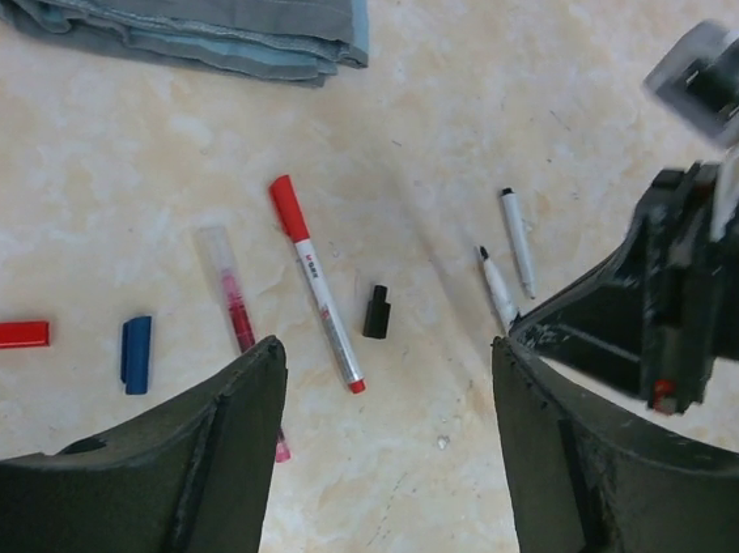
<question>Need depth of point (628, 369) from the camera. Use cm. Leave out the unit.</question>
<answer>24.7</answer>
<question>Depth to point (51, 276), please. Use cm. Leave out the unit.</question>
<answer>27.4</answer>
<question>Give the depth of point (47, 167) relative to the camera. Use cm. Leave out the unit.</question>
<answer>28.2</answer>
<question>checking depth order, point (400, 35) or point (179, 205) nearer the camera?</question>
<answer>point (179, 205)</answer>
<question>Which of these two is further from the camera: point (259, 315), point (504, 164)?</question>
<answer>point (504, 164)</answer>
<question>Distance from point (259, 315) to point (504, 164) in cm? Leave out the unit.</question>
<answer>21.7</answer>
